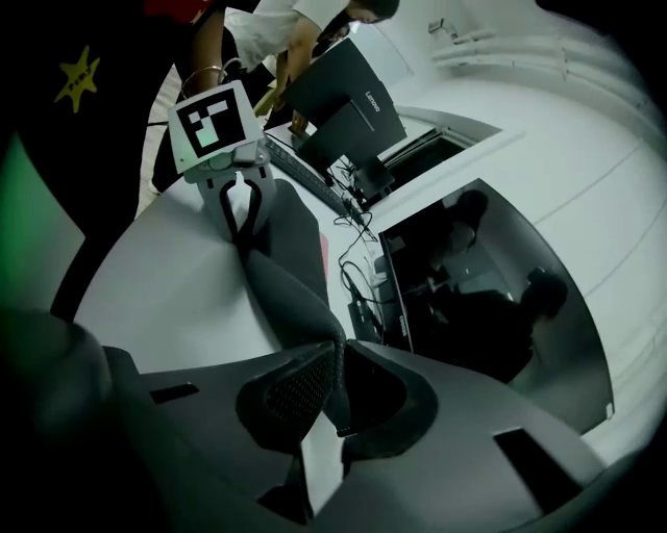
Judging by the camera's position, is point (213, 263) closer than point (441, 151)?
Yes

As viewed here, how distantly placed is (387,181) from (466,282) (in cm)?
72.5

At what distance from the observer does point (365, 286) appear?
497 millimetres

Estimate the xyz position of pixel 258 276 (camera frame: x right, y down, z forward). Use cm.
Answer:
(-11.5, 1.5, 20.9)

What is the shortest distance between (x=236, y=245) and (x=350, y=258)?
35.1 cm

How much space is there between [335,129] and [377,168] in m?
0.49

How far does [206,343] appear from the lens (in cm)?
13.8

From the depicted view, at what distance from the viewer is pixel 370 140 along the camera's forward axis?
0.64 metres

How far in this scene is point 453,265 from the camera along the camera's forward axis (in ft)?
1.00

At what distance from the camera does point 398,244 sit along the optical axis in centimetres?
43.9

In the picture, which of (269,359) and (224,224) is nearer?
(269,359)

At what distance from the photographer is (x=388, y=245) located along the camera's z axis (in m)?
0.46

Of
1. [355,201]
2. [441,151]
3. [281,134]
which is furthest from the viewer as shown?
[441,151]

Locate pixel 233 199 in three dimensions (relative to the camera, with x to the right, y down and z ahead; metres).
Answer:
(-0.197, -0.124, 0.248)

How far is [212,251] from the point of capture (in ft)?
0.61

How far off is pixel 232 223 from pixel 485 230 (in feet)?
1.62

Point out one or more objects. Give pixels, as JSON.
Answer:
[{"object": "mat", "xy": [276, 265]}]

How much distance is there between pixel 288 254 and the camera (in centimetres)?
29.6
